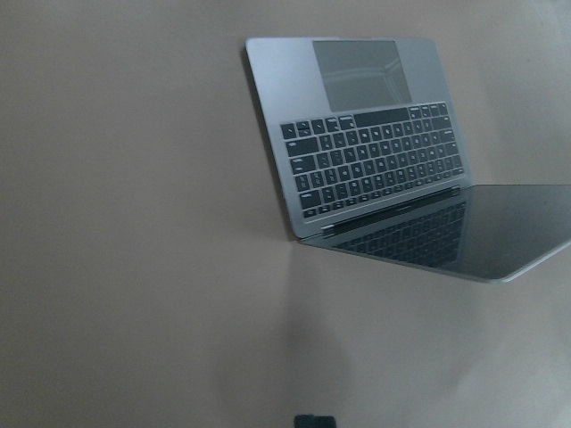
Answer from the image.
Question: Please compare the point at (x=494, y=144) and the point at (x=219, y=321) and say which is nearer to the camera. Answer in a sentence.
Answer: In this photo, of the point at (x=494, y=144) and the point at (x=219, y=321), the one closer to the camera is the point at (x=219, y=321).

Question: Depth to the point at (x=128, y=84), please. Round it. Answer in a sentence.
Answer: The depth of the point at (x=128, y=84) is 14 in.

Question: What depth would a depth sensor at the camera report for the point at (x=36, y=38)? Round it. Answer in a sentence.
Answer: The distance from the camera to the point at (x=36, y=38) is 13 in.

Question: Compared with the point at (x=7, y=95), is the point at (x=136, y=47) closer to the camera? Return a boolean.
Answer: false

